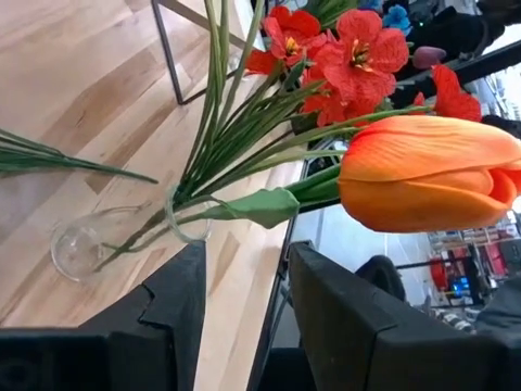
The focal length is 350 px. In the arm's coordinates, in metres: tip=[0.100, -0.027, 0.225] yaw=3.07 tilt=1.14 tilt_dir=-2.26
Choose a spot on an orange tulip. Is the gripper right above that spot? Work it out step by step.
Orange tulip: at (434, 174)
Where the gripper would land: (251, 259)
Error right in the image ≈ -0.005 m, ignoring height (the point only appears right of the landing spot because of the viewpoint)
Error up in the image ≈ 0.008 m
Image right, in the arm's axes = (cos(yaw), sin(yaw)) = (cos(3.07), sin(3.07)) = (-0.997, 0.072)
Image up, in the arm's axes = (-sin(yaw), cos(yaw)) = (-0.072, -0.997)
Move = error right · image right + error up · image up = -0.005 · (-0.997, 0.072) + 0.008 · (-0.072, -0.997) = (0.004, -0.008) m
Goal = tip + move = (0.100, -0.027) + (0.004, -0.008) = (0.104, -0.035) m
Length of the move = √(0.004² + (-0.008)²) = 0.009 m
Lined up (within 0.02 m)? 0.009 < 0.02, so yes
